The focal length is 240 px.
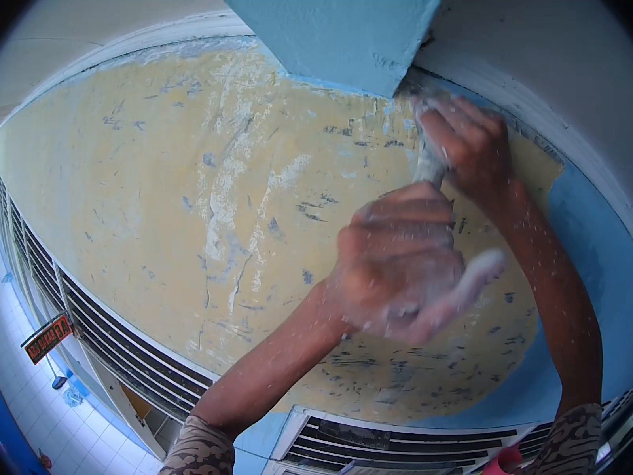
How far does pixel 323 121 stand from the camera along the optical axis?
10.33 inches

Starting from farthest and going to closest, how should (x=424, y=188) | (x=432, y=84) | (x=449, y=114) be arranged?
(x=432, y=84)
(x=449, y=114)
(x=424, y=188)

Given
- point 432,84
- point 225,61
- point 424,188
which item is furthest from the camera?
point 225,61

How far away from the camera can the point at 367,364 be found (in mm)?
355

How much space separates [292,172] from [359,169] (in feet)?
0.261

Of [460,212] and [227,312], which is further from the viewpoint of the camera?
[227,312]

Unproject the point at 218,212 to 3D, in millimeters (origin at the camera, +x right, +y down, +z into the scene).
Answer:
(-136, -35, 318)

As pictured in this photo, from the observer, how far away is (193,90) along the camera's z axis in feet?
0.884

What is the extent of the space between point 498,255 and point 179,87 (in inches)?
20.49

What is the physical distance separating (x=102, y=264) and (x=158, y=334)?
222 millimetres

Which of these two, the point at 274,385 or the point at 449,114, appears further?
the point at 274,385

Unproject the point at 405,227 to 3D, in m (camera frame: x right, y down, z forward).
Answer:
(0.047, -0.005, 0.122)

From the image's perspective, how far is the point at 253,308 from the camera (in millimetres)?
356

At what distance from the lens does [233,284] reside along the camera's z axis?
34.8 cm

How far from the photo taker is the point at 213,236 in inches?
12.96

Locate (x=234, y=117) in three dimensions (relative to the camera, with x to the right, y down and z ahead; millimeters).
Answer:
(-106, -155, 275)

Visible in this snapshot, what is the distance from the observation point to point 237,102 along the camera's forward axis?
26.8 cm

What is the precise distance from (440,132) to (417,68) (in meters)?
0.127

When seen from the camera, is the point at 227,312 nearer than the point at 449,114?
No

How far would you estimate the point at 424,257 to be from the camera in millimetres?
111

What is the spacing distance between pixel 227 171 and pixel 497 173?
1.013ft

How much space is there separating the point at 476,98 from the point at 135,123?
51.2cm

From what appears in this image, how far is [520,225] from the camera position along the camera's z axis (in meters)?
0.173
